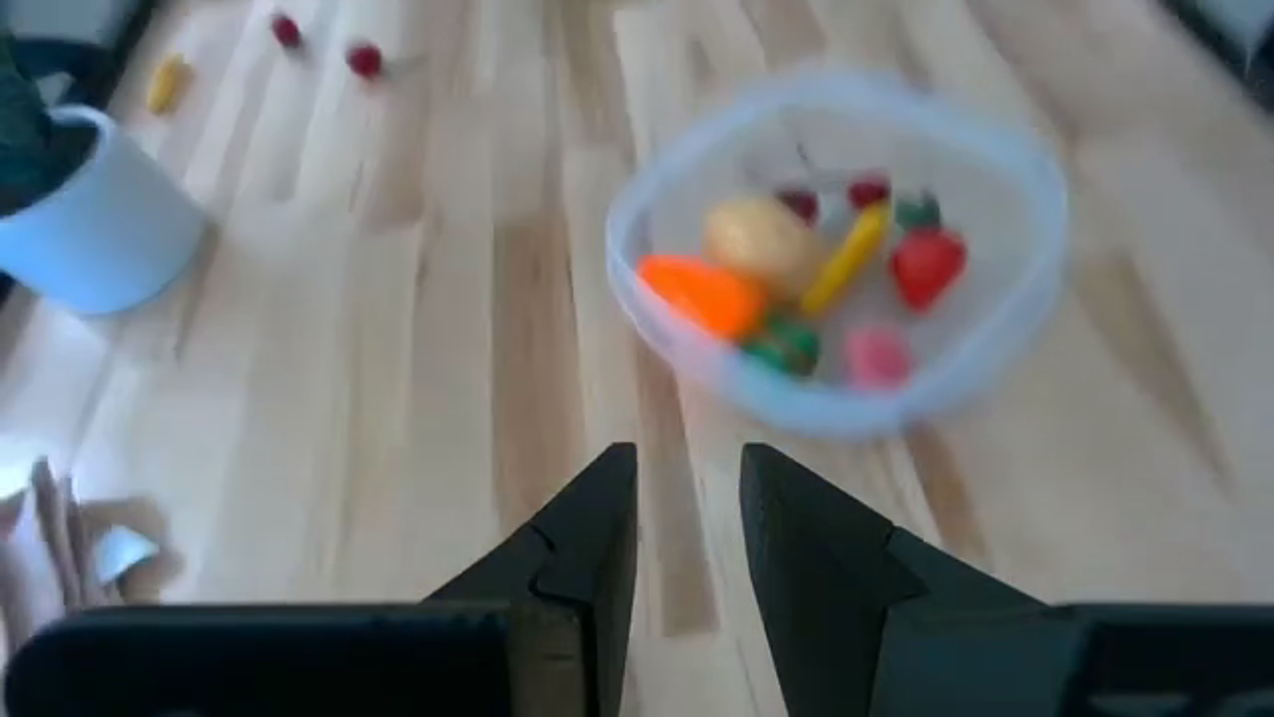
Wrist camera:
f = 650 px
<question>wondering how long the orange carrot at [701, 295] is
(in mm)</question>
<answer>62 mm</answer>
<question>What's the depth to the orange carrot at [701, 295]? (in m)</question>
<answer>0.281 m</answer>
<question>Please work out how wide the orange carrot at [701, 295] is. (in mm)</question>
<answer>27 mm</answer>
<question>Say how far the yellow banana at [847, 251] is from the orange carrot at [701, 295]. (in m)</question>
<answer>0.075 m</answer>
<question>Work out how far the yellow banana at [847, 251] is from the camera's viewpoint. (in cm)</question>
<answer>29.9 cm</answer>
